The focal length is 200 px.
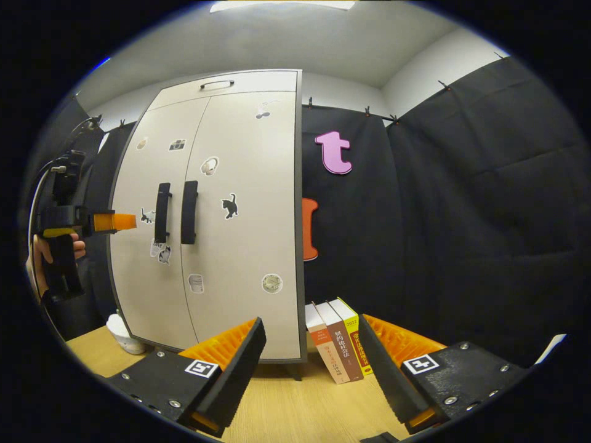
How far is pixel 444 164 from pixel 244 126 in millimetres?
797

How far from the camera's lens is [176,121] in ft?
1.336

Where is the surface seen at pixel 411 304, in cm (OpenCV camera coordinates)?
(55.7, 46.0, 75.3)

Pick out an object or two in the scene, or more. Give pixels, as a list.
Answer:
- light wooden bench [295, 406]

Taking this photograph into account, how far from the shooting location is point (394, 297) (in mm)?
818

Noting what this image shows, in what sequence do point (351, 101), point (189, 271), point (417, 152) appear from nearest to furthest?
point (189, 271) < point (417, 152) < point (351, 101)

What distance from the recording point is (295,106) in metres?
0.439

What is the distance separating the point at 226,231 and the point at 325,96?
5.521 ft

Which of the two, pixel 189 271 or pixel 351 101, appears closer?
pixel 189 271

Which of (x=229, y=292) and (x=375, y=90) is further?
(x=375, y=90)

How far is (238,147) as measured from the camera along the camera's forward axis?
1.328 feet

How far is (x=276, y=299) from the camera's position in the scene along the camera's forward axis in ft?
1.229

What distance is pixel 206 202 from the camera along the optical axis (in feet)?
1.257

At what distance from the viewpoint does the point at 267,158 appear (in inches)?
16.03

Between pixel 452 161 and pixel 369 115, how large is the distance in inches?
24.23

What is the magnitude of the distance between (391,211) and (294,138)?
0.669 m

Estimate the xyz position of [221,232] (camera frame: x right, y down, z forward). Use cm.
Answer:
(-15.0, 2.5, 38.0)

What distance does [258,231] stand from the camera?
38.7cm
